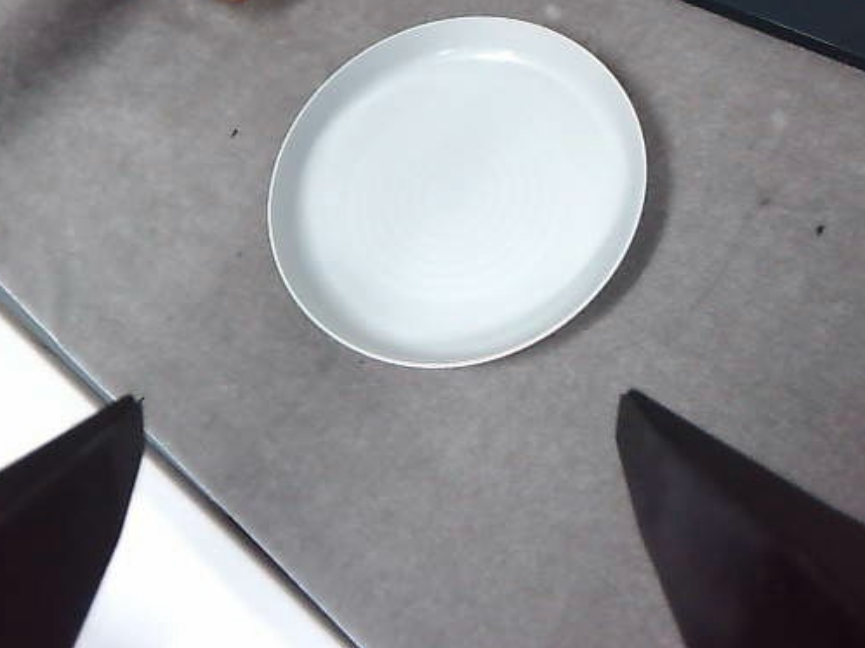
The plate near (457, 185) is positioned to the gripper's right.
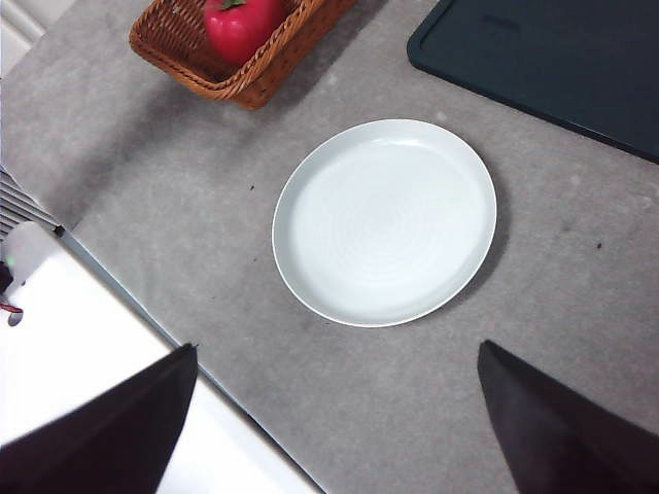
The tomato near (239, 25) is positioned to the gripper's left.
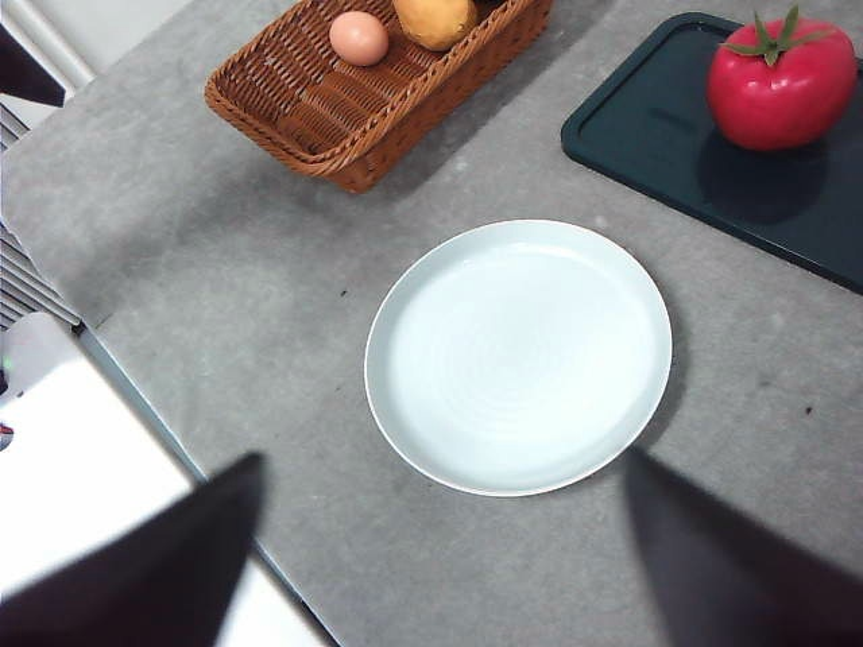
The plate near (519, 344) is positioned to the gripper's right.
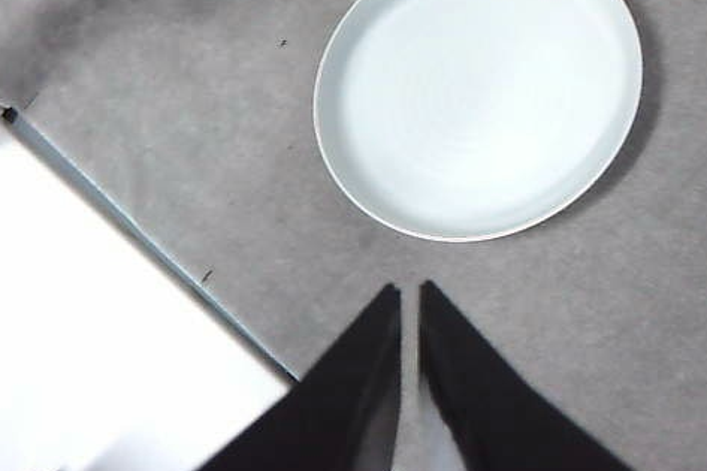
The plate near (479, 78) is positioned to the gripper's right.
